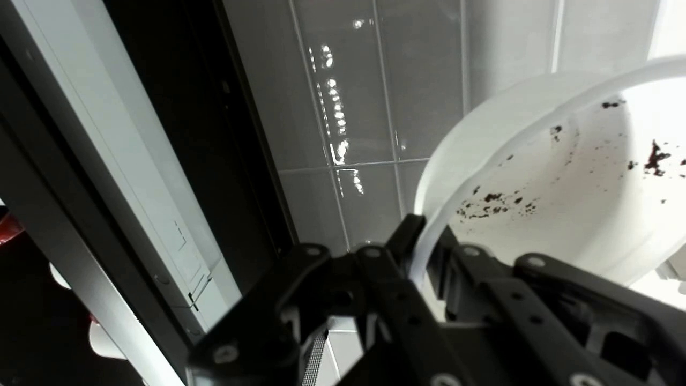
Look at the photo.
Question: Depth of the surface at (183,239) from the viewer?
Answer: 39.5 cm, roughly.

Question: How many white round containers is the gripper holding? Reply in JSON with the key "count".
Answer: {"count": 1}

Question: Tell me how far into the scene the surface at (493,56) sits, measured from the camera.
Answer: Estimated at 48.6 cm.

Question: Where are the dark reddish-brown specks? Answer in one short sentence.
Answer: The specks are on the inside of the white round container.

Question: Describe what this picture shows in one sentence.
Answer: A black gripper holds the rim of a white round container with dark specks inside, in front of a grey tiled surface and beside a white and black panel.

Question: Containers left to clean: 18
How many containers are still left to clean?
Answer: 18 containers

Question: What's the depth of the wall seen at (429,96) in this frame?
Answer: Estimated at 52.6 cm.

